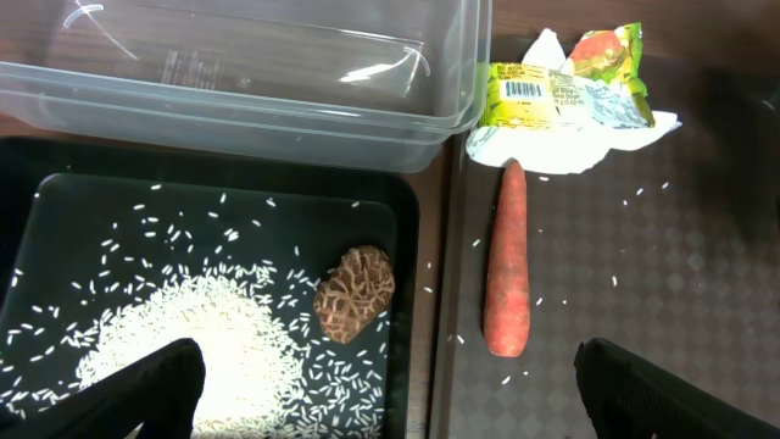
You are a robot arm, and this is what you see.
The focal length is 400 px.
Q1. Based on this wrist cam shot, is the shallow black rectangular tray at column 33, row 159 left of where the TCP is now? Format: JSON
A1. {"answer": true}

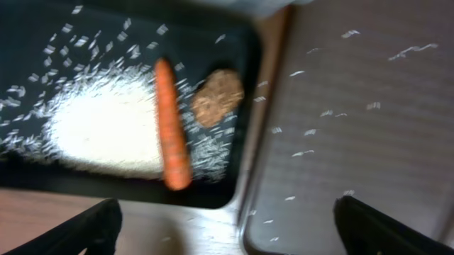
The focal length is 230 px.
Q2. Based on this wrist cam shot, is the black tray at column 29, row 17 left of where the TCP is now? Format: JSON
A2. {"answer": true}

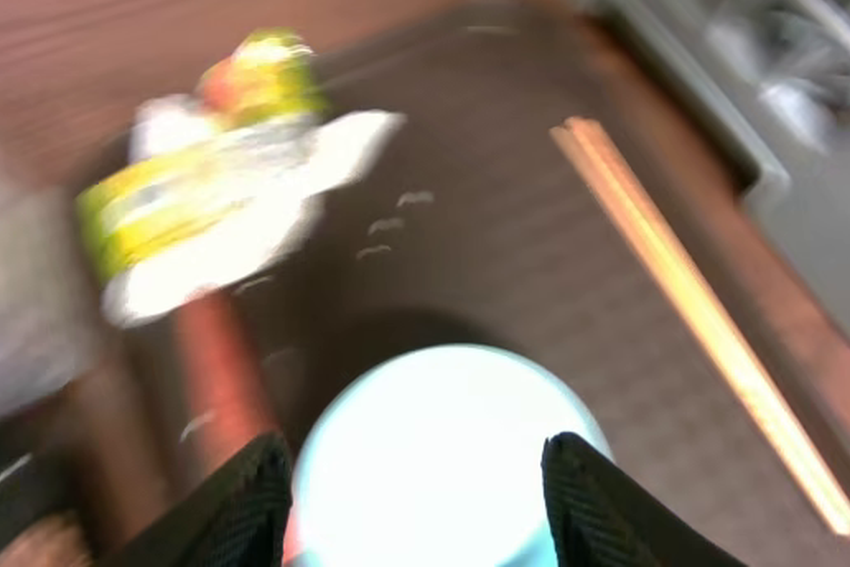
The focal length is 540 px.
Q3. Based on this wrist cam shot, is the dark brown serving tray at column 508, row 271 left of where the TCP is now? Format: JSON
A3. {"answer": false}

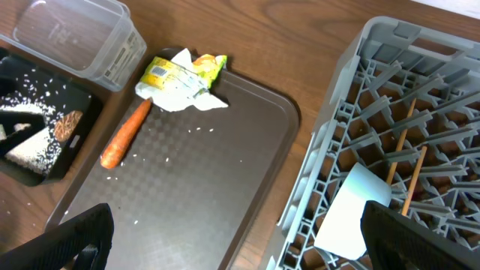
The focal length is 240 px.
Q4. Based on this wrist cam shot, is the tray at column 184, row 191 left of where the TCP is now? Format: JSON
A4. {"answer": true}

